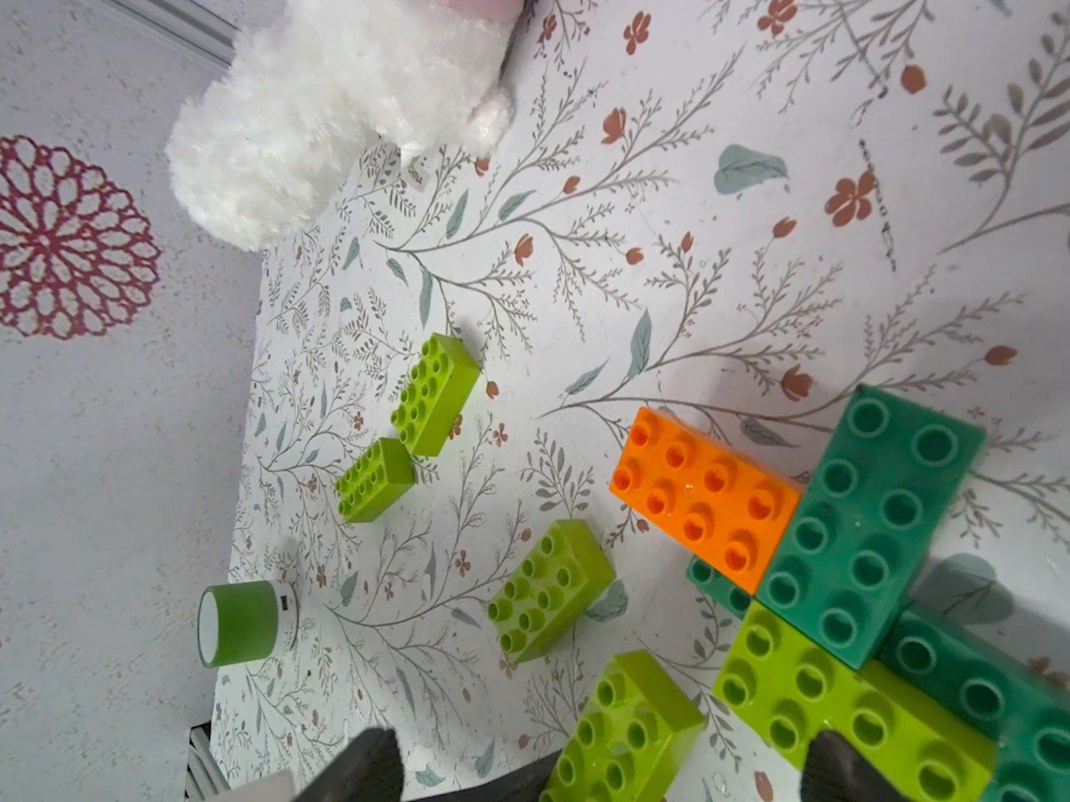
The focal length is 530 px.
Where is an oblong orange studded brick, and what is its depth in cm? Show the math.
Pixel: (720, 503)
Edges: (676, 540), (726, 447)
Apparent span = sqrt((726 - 676)^2 + (540 - 447)^2) = 106 px
Physical span ≈ 3.2 cm
Distance from the camera = focal length * physical span / apparent span = 530 * 3.2 / 106 = 16.0 cm
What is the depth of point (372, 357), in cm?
40.2
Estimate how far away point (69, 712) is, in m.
0.564
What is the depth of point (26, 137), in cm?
49.1
